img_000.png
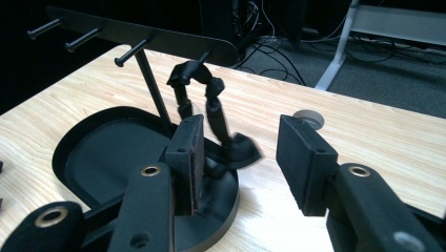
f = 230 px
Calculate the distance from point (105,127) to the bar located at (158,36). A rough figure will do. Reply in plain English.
Straight line: 259 mm.
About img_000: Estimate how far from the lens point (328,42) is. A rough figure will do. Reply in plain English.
Estimated at 1769 mm.
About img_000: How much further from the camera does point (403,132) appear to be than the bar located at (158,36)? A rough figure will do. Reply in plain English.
128 mm behind.
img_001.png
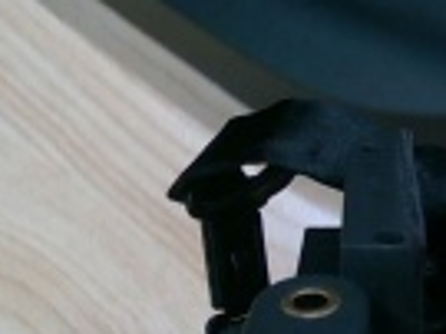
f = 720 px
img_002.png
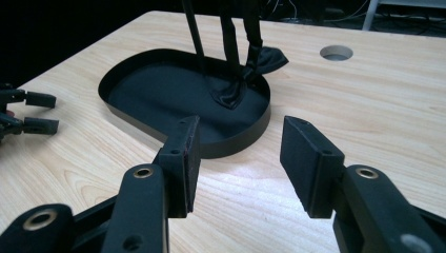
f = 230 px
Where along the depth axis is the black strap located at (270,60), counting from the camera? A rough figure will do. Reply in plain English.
The black strap located at (270,60) sits about 260 mm away.
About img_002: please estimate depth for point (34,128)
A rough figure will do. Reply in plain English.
Around 325 mm.
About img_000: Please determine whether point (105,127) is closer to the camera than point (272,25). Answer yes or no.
yes
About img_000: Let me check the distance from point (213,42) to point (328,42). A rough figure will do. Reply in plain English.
Approximately 1889 mm.
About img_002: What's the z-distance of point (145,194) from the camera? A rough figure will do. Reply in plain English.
The depth is 61 mm.
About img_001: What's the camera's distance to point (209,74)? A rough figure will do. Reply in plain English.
242 mm, roughly.
